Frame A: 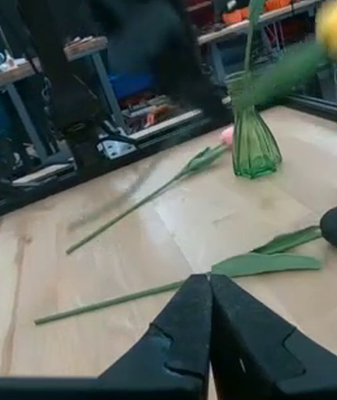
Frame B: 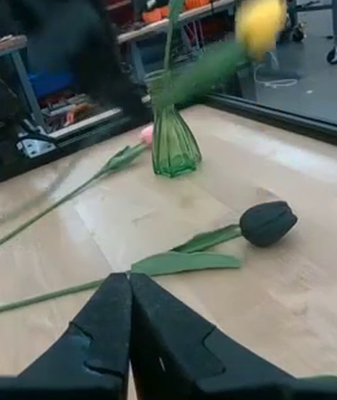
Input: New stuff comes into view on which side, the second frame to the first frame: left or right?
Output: left
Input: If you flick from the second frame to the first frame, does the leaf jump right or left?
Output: right
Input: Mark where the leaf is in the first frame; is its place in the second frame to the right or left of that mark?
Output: left
